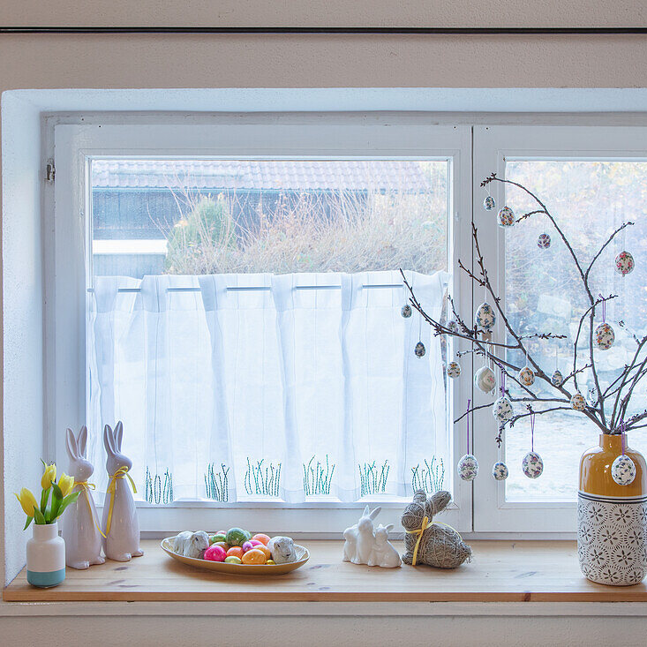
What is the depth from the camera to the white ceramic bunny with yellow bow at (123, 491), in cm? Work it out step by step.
Opposite edges: (107, 424), (125, 561)
Real span across the line of sight: about 30.7 cm
Span in the image = sqrt((125 - 107)^2 + (561 - 424)^2) = 138 px
Focal length: about 710 px
Distance from the camera = focal length * real span / span in the image = 710 * 30.7 / 138 = 157.9 cm
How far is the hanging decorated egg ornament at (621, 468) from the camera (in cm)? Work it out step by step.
Opposite edges: (623, 454), (623, 485)
Real span across the line of sight: about 5.8 cm
Span in the image = 485 - 454 = 31 px
Distance from the camera = focal length * real span / span in the image = 710 * 5.8 / 31 = 132.8 cm
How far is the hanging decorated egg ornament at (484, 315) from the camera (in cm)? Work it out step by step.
Opposite edges: (487, 302), (487, 331)
Real span across the line of sight: about 5.4 cm
Span in the image = 331 - 302 = 29 px
Distance from the camera = focal length * real span / span in the image = 710 * 5.4 / 29 = 132.2 cm
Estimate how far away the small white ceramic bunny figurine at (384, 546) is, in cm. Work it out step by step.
Opposite edges: (388, 524), (388, 568)
Real span across the line of sight: about 9.5 cm
Span in the image = 568 - 524 = 44 px
Distance from the camera = focal length * real span / span in the image = 710 * 9.5 / 44 = 153.3 cm
